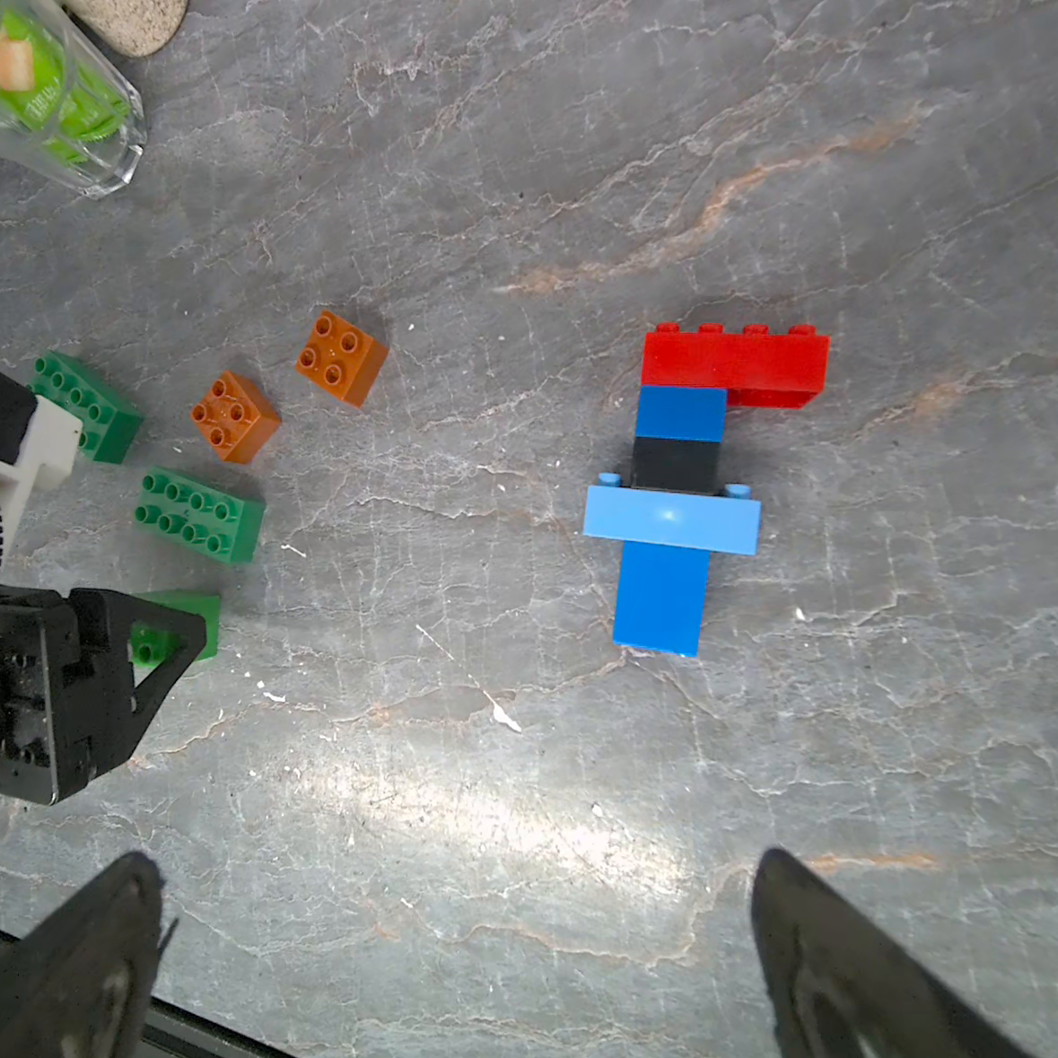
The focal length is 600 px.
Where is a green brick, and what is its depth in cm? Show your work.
Position in the image: (64, 383)
Edges: (34, 370), (129, 444)
Span in pixels = √((129 - 34)² + (444 - 370)²) = 120 px
Actual span ≈ 6.7 cm
Distance = focal length × actual span / span in pixels = 600 × 6.7 / 120 = 33.5 cm
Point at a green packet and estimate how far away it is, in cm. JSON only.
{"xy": [93, 109], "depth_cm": 32.1}
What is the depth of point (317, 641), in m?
0.314
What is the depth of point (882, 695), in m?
0.239
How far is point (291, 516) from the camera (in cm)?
31.9
